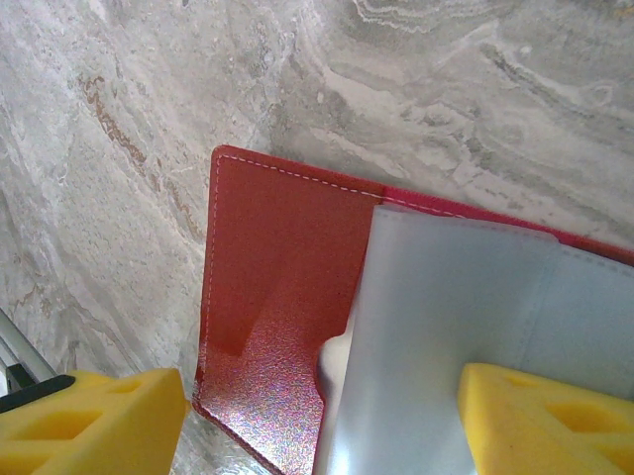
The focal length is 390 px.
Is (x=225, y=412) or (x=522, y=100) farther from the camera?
(x=225, y=412)

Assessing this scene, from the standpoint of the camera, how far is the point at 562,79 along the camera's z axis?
0.252ft

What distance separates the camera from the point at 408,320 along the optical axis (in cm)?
8.9

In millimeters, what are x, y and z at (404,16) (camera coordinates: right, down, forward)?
(21, -54, 94)

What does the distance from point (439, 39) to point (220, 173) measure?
0.073 metres

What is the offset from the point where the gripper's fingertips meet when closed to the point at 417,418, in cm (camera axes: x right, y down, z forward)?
(2.3, 0.9, 0.1)

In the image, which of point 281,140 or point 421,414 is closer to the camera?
point 421,414

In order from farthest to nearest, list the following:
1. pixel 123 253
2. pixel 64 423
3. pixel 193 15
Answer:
pixel 123 253
pixel 193 15
pixel 64 423

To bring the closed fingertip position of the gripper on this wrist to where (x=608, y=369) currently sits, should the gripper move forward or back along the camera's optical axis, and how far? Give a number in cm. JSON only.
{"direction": "back", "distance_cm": 1.7}

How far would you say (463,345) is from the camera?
3.43 inches

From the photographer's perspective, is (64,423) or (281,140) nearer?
(64,423)

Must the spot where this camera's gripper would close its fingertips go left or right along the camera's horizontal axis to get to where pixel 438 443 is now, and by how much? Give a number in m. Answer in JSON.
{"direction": "right", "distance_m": 0.028}

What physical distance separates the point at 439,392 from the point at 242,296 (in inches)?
2.62

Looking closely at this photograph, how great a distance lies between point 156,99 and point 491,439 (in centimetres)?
16.6

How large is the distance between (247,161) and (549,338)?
9.0 centimetres

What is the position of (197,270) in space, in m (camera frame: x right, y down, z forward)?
(-0.051, 0.014, 0.162)

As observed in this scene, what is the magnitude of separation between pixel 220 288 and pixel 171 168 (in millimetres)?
62

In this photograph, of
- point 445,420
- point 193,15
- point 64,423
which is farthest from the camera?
point 193,15

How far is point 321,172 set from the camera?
10.3 centimetres

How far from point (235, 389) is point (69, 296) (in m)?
0.180

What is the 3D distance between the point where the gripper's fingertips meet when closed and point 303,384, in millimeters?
27

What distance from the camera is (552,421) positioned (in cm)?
6.4

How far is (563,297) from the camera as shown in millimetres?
78

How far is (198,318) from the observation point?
0.549 feet

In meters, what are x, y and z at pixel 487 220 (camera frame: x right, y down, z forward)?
(0.039, -0.004, 0.088)

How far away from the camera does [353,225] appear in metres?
0.100

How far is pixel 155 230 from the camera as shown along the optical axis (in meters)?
0.177
